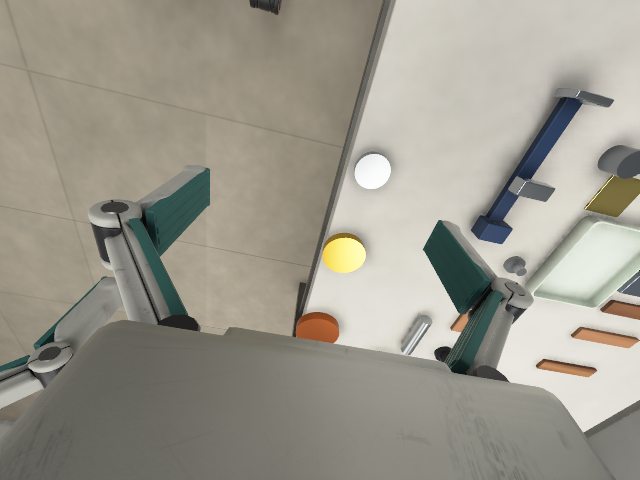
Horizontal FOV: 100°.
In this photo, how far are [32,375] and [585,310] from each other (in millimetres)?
693

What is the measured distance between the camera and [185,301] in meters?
1.496

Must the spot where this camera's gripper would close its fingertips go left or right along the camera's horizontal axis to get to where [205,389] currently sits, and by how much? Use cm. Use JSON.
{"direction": "left", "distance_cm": 2.1}

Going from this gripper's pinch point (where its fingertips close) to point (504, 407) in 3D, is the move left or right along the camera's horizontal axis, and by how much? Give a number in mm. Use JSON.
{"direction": "right", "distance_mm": 33}

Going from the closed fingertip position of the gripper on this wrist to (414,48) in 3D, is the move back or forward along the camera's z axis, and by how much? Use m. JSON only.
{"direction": "forward", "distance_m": 0.099}

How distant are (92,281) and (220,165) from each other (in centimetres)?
103.9

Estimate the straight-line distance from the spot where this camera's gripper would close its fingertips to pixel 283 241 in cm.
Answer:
110.5

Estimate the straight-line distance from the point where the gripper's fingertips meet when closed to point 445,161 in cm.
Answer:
23.4

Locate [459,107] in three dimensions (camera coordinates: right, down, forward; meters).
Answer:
(0.156, -0.148, 0.298)

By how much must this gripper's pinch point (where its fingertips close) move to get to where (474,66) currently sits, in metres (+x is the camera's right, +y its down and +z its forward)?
(0.158, -0.162, 0.106)

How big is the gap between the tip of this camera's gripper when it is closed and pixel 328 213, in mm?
764

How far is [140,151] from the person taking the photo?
105.1cm

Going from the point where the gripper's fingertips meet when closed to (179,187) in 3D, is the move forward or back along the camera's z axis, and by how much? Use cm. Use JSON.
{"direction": "back", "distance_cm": 4.2}

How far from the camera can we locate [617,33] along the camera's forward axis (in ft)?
0.853

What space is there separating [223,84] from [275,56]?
8.01 inches

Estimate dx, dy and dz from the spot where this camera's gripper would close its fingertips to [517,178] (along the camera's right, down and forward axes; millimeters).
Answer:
(225, -53, 137)

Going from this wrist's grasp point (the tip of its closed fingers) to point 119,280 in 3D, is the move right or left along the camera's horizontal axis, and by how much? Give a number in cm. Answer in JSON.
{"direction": "left", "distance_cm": 6.8}

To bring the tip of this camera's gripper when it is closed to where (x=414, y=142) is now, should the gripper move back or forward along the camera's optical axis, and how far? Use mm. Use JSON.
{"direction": "forward", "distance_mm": 148}

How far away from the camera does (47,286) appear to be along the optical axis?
1.461 meters

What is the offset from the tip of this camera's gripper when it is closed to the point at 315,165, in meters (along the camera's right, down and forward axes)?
(-0.021, -0.279, 0.892)
